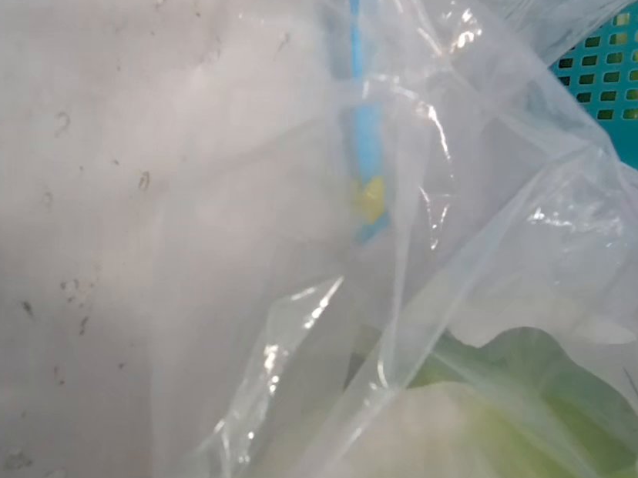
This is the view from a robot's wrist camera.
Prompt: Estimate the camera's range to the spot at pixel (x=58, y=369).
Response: roughly 88 millimeters

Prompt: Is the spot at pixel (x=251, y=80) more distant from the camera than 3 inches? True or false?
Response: true

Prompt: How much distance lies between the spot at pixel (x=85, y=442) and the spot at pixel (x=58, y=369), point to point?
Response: roughly 17 millimeters

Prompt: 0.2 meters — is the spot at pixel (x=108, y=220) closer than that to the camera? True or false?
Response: true

